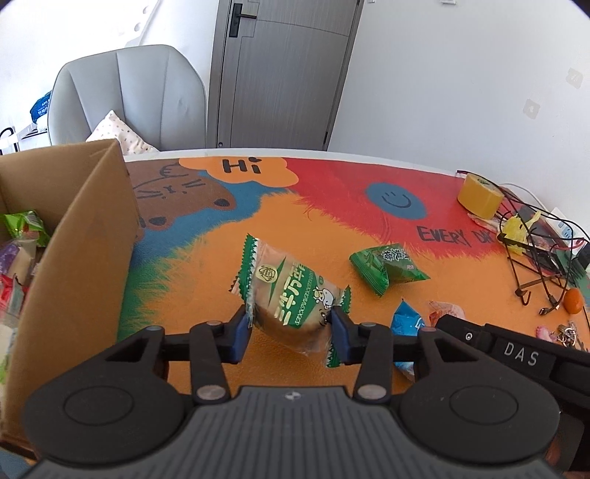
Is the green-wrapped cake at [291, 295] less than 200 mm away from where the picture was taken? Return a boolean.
true
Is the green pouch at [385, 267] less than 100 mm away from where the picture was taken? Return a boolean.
false
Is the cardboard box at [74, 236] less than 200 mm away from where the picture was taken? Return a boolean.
true
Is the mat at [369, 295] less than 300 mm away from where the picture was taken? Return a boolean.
true
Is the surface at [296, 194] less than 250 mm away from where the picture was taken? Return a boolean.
false
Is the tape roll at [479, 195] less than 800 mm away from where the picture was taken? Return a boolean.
true
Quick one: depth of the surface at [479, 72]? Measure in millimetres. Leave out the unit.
619
